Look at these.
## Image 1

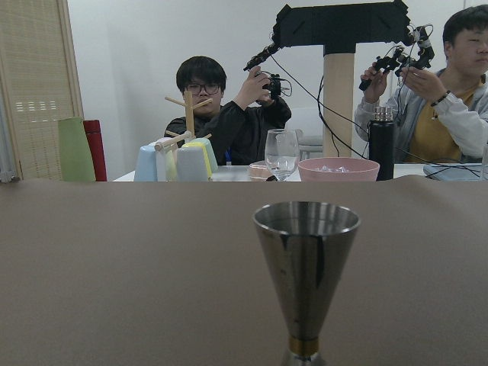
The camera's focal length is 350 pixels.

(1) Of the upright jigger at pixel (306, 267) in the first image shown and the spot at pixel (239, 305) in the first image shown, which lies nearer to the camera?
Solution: The upright jigger at pixel (306, 267) in the first image shown
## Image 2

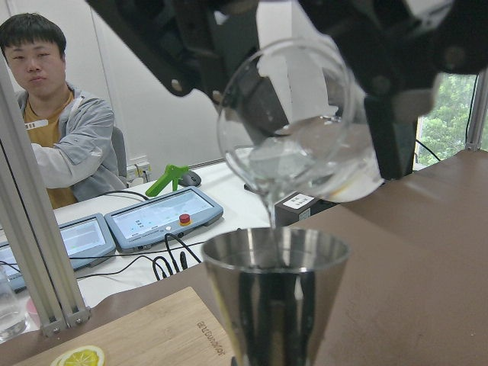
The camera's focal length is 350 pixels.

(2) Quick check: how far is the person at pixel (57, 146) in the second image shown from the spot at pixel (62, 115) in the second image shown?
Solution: 5.1in
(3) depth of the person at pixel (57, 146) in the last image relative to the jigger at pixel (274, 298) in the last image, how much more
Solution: 40.5in
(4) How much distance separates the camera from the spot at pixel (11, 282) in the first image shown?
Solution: 13.6in
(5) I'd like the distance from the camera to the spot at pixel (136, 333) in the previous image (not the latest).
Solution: 10.4in
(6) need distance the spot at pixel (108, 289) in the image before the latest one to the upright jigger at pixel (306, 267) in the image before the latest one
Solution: 9.7in
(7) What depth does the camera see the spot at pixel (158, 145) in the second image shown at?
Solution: 104.9in
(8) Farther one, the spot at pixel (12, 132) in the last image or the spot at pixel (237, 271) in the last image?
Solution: The spot at pixel (12, 132) in the last image
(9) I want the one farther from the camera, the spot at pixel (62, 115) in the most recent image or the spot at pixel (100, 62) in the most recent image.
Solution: The spot at pixel (100, 62) in the most recent image
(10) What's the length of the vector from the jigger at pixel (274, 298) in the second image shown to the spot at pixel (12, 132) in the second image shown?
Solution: 17.9in
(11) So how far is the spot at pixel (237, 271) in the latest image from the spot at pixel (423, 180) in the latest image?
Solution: 38.6in
